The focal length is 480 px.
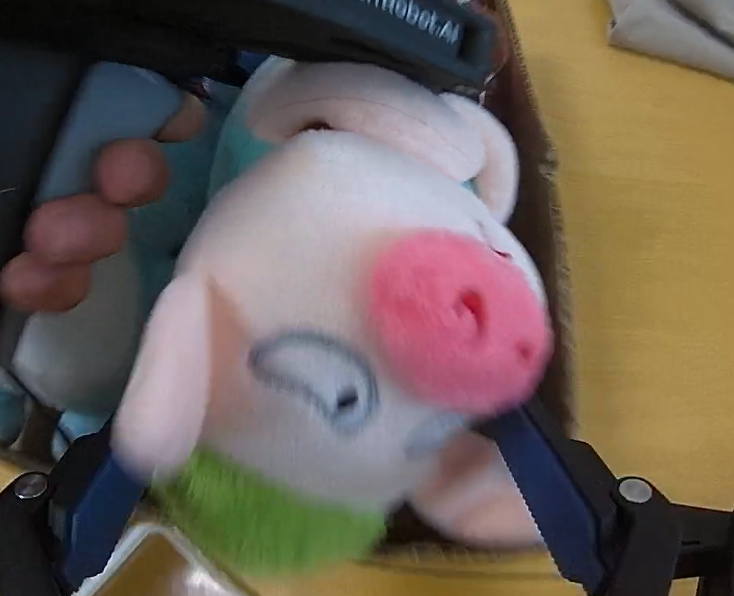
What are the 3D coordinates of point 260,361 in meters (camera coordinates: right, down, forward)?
(-0.020, 0.012, 0.089)

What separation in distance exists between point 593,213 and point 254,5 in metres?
0.236

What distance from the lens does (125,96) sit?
0.089 m

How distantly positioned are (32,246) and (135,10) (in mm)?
56

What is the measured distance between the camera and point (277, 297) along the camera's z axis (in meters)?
0.089

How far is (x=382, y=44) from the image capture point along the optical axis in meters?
0.082

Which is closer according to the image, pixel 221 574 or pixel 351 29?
pixel 351 29

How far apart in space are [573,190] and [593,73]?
0.143 m

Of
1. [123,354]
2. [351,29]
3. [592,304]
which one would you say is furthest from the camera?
[592,304]

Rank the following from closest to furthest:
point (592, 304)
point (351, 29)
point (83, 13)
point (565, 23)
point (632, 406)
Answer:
point (83, 13)
point (351, 29)
point (632, 406)
point (592, 304)
point (565, 23)

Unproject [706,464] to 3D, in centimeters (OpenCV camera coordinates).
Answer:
(15.4, 7.8, 16.7)

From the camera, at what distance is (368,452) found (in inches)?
3.73

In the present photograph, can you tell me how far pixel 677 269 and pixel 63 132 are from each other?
273 millimetres

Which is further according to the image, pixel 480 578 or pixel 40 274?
pixel 480 578

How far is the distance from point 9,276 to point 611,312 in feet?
0.780

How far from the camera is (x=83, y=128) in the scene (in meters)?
0.084

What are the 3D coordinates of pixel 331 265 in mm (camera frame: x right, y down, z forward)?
(-7, -6, 89)

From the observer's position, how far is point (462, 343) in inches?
3.37

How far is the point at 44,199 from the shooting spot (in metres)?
0.083

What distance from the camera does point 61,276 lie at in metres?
0.092

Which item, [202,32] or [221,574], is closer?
[202,32]

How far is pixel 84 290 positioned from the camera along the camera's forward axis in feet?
0.331

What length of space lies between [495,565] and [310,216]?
15.5 cm
